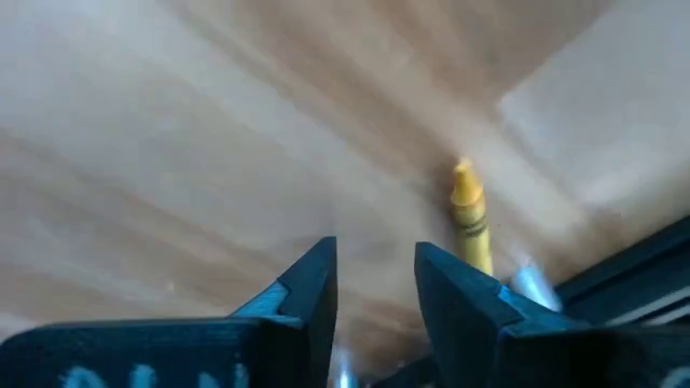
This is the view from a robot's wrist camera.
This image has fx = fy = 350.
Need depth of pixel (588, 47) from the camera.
0.08 m
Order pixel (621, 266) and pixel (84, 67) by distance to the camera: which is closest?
Pixel (84, 67)
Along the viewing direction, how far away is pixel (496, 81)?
0.09 m
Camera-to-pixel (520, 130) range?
0.10 m
